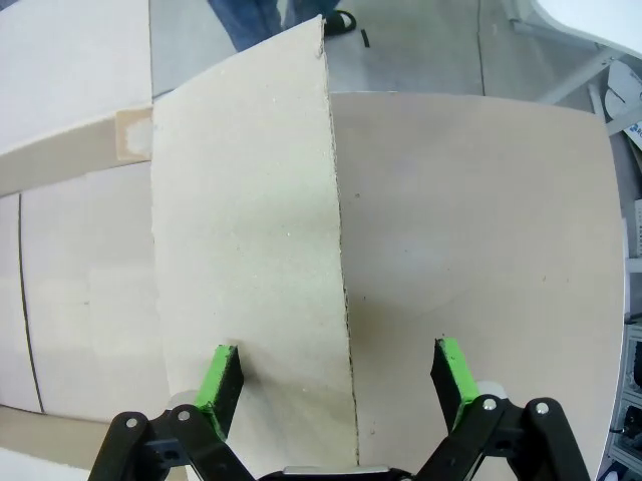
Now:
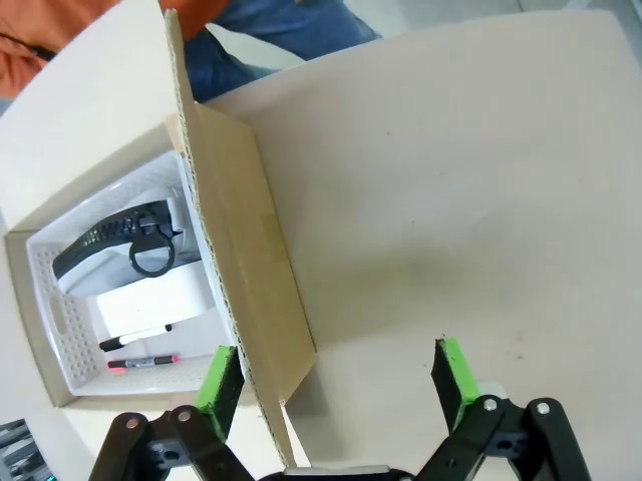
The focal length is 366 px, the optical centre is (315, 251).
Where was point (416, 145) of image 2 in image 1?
[413, 177]
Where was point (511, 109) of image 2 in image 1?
[515, 154]
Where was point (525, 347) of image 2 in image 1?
hidden
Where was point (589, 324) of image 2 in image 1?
[565, 383]
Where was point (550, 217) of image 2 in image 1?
[541, 272]
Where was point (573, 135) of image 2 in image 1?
[573, 190]
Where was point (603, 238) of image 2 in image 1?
[590, 298]
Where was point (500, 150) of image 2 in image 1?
[499, 195]
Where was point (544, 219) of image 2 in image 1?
[534, 273]
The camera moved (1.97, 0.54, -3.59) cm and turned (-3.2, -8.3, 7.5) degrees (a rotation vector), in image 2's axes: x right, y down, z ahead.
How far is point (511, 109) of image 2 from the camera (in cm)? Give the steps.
Same point in image 1: (515, 154)
Lens distortion: too large to triangulate
Depth ≈ 26.8 cm
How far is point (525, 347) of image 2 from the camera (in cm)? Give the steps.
Same point in image 1: hidden, so can't triangulate
Depth ≈ 27.2 cm
